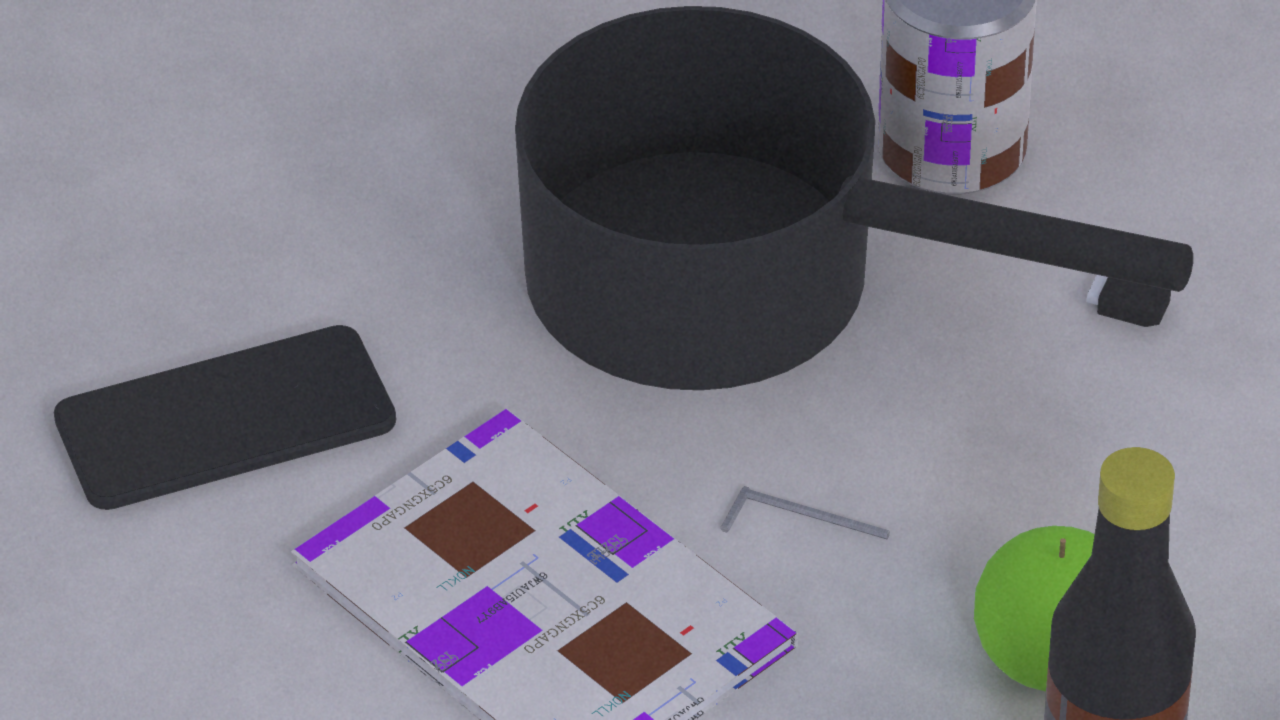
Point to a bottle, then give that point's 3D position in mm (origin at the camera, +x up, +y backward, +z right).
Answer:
[1124, 607], at (-101, -2077, 198)

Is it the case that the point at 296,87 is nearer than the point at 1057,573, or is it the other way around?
the point at 1057,573

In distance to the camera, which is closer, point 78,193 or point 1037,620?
point 1037,620

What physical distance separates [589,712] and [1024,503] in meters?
0.242

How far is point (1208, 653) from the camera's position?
2287 mm

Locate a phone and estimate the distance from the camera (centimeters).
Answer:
(223, 417), 238.4 centimeters

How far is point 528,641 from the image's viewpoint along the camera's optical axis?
7.485 ft

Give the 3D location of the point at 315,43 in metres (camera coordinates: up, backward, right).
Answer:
(0.161, -2.583, -0.165)

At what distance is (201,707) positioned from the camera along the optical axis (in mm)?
2268

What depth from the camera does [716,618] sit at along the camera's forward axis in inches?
90.18

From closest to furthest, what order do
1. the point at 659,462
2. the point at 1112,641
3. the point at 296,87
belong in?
the point at 1112,641, the point at 659,462, the point at 296,87

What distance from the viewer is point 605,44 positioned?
2.455m

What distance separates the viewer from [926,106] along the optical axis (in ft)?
8.067

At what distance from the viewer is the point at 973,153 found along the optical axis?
2.477 m

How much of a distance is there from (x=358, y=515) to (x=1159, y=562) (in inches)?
17.09

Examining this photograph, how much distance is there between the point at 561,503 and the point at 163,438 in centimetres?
19.2

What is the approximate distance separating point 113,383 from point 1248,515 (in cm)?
53.8

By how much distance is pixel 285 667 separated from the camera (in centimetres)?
228.5

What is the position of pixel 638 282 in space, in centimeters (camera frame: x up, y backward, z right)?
(3.6, -235.9, -0.1)
